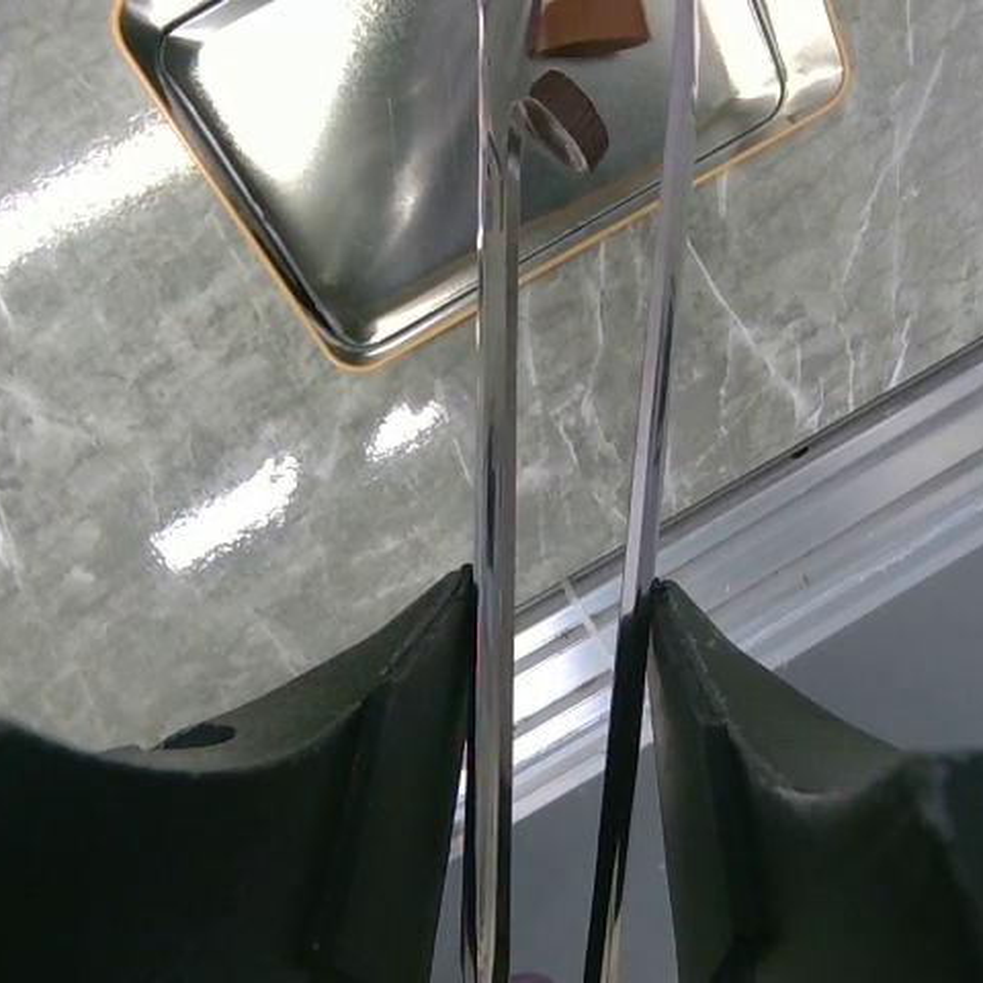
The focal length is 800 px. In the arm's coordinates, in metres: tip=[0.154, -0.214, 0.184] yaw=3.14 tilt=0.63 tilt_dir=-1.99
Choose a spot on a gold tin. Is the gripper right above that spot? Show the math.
Gold tin: pixel (291, 123)
Going straight down, the gripper lands at: (457, 406)
Error right in the picture: about -0.051 m
Error up in the picture: about 0.098 m
Picture right, in the arm's axes = (cos(yaw), sin(yaw)) = (cos(3.14), sin(3.14)) = (-1.000, 0.002)
Picture up, in the arm's axes = (-sin(yaw), cos(yaw)) = (-0.002, -1.000)
Move = error right * picture right + error up * picture up = -0.051 * (-1.000, 0.002) + 0.098 * (-0.002, -1.000) = (0.051, -0.098) m
Goal = tip + move = (0.154, -0.214) + (0.051, -0.098) = (0.205, -0.312) m
Length of the move = sqrt(0.051^2 + (-0.098)^2) = 0.110 m
Lined up (within 0.02 m)? 0.110 >= 0.02, so no
